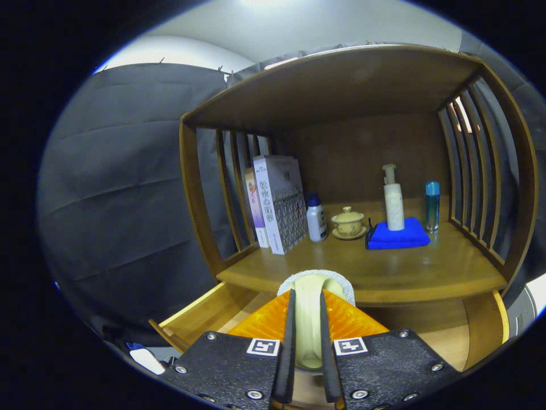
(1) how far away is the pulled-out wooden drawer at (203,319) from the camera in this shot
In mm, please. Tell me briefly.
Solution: The depth of the pulled-out wooden drawer at (203,319) is 275 millimetres.
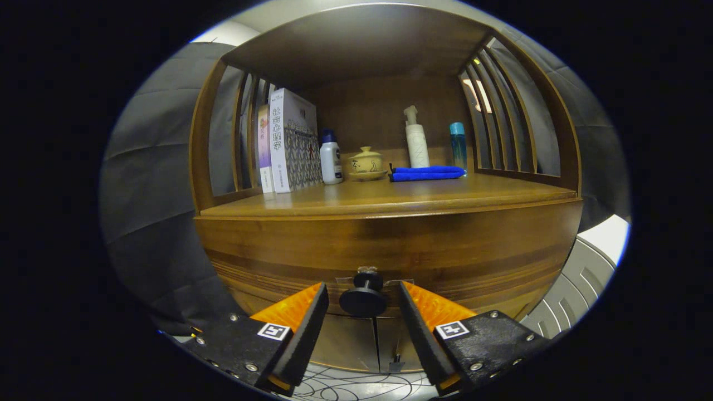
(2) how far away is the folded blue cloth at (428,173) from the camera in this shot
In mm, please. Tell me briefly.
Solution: The depth of the folded blue cloth at (428,173) is 299 millimetres.
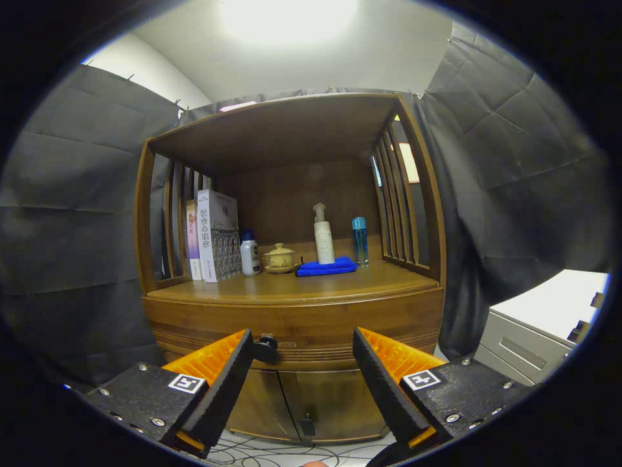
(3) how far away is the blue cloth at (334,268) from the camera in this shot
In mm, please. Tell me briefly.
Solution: The depth of the blue cloth at (334,268) is 454 millimetres.
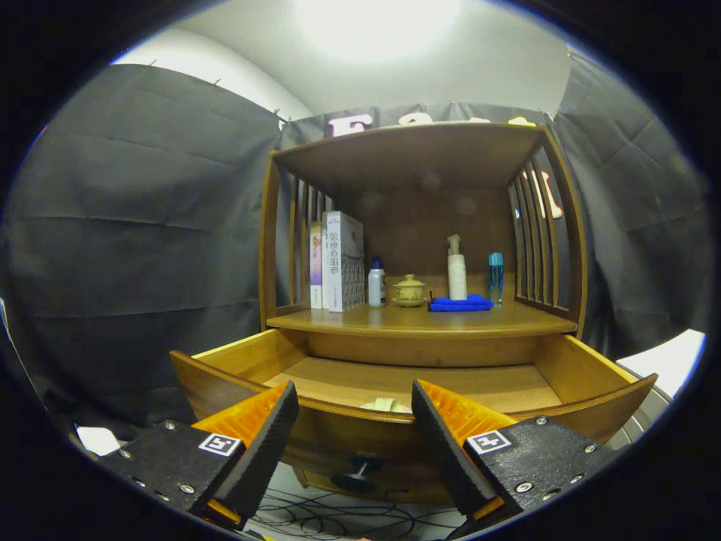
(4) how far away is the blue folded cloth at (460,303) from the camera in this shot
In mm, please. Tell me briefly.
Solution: The depth of the blue folded cloth at (460,303) is 469 millimetres.
